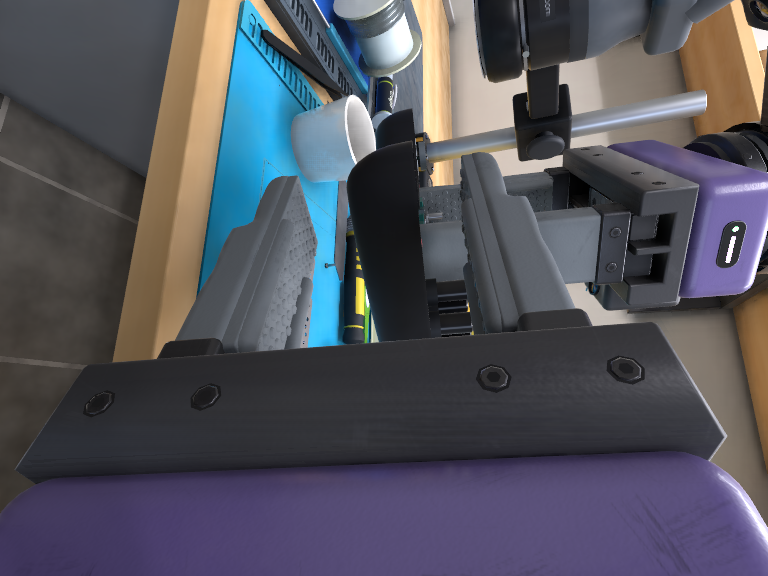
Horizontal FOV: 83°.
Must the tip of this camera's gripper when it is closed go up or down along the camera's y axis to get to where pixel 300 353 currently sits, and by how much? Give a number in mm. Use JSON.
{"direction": "down", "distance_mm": 40}

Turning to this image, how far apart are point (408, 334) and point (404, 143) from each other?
0.239 feet

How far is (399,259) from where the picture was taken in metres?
0.15

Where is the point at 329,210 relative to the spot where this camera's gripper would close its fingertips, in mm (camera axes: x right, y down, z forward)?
(-46, -35, 215)

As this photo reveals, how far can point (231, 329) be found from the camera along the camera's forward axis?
9.2cm

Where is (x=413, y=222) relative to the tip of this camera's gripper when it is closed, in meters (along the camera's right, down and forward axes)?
(0.009, 0.009, -0.012)

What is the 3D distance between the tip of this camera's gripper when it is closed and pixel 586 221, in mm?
82

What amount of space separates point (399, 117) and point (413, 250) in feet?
0.45

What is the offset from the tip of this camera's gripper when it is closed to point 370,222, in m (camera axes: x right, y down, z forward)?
(-0.004, 0.008, -0.008)

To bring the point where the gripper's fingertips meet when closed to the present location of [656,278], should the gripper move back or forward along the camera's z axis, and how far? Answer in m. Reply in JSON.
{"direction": "forward", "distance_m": 0.027}

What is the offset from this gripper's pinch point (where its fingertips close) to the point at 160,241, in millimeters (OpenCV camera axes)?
(-108, 8, 59)

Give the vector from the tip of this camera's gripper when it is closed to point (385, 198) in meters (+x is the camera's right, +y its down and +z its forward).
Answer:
(0.001, 0.002, -0.014)

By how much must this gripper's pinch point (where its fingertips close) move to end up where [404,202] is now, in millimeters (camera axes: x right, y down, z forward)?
(6, 3, -15)

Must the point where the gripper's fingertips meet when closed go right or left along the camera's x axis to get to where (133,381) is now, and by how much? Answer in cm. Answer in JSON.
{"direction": "left", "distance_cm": 4.1}

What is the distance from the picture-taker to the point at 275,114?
298 mm

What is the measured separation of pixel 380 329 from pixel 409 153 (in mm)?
74

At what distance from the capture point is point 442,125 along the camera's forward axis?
0.91 meters

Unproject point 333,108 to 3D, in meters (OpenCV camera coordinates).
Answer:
(-0.035, -0.126, 0.305)

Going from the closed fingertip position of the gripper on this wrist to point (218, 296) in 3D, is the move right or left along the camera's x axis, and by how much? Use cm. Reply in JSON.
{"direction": "left", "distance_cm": 3.8}

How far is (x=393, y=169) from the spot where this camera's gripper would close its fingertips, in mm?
18
